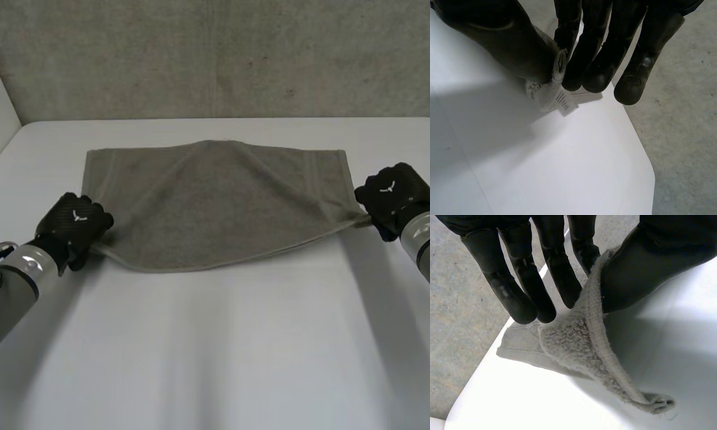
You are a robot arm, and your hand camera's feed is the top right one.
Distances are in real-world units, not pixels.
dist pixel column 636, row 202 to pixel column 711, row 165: 31.4 cm
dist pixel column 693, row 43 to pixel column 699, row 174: 40.9 cm
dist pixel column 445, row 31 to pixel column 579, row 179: 26.0 cm
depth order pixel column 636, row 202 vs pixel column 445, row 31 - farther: Pixel column 636, row 202
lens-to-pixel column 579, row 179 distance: 27.3 cm
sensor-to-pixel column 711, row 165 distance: 54.3 cm
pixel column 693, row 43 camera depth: 49.8 cm
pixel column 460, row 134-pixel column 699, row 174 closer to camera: Pixel column 460, row 134
